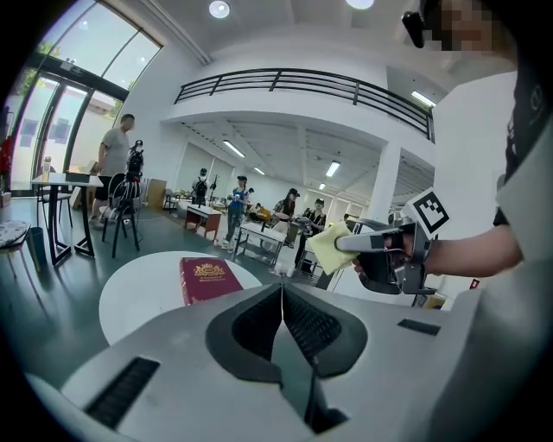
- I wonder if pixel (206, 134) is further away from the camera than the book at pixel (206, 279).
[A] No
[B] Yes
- B
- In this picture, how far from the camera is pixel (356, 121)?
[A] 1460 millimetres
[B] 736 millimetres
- A
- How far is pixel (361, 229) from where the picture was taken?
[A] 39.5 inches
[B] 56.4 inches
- A
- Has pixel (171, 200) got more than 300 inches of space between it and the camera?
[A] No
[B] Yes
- A
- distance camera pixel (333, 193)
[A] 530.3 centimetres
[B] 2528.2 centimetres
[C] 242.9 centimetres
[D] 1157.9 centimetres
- A
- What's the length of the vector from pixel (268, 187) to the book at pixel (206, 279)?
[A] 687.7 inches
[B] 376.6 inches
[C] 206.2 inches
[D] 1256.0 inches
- C
